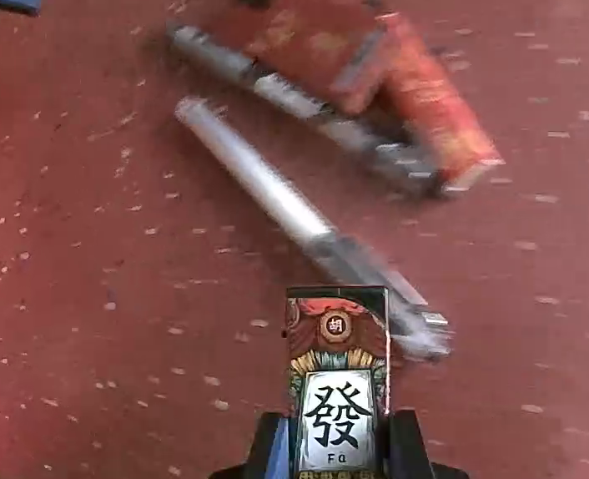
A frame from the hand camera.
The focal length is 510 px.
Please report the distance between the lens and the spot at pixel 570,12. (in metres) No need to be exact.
0.17 metres.
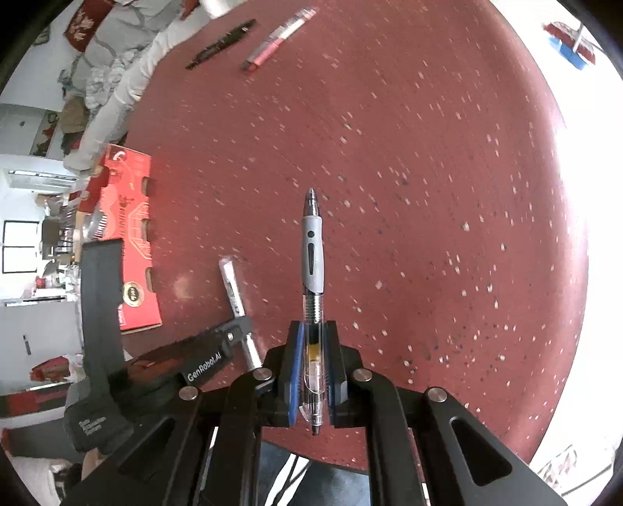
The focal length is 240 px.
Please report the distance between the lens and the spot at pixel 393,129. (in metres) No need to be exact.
0.17 metres.
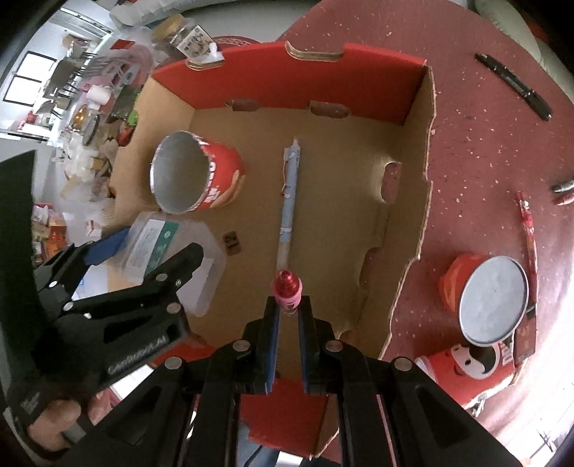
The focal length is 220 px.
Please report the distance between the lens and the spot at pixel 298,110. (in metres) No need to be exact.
0.19 metres.
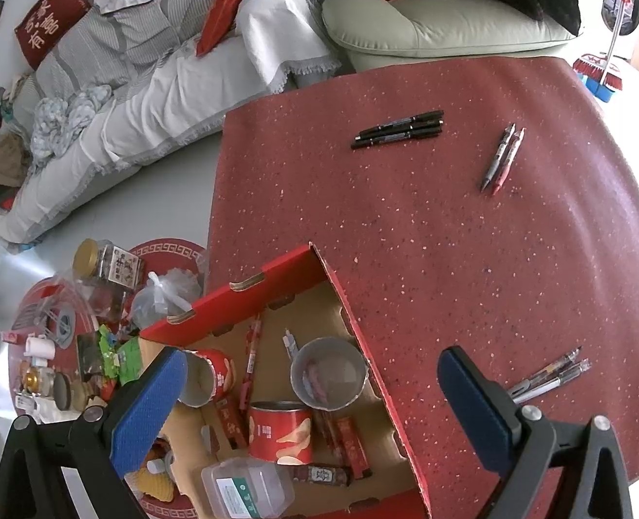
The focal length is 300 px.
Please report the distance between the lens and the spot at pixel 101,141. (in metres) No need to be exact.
1.02 metres.
